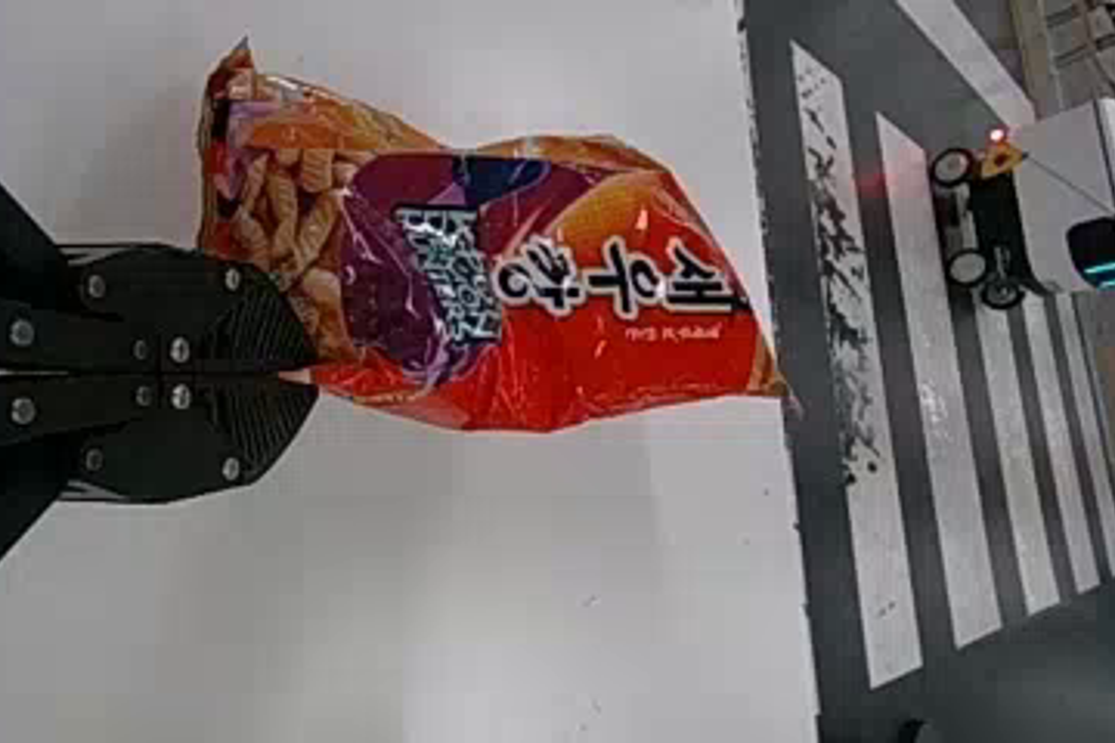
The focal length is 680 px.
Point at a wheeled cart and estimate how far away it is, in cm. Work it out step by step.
Location: (1082, 193)
Edges: (1023, 128), (1064, 293)
Span in the image = sqrt((1064 - 1023)^2 + (293 - 128)^2) = 170 px
True span: about 77.3 cm
Depth = focal length * true span / span in the image = 680 * 77.3 / 170 = 309.2 cm
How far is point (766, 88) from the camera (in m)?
2.294
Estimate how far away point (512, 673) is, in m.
0.310
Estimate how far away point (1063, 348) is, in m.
4.536
